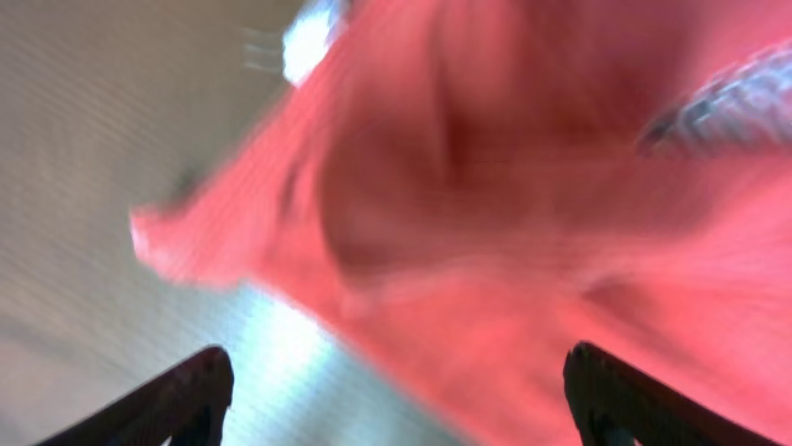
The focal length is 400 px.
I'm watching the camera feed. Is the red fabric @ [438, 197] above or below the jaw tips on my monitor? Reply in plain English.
In the photo, the red fabric @ [438, 197] is above the jaw tips.
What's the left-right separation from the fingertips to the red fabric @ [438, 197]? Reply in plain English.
For the red fabric @ [438, 197]: 17 mm right.
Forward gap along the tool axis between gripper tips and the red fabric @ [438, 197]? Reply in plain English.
It's 85 mm.
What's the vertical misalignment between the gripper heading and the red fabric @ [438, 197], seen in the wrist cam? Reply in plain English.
Nudge it 8 mm up.
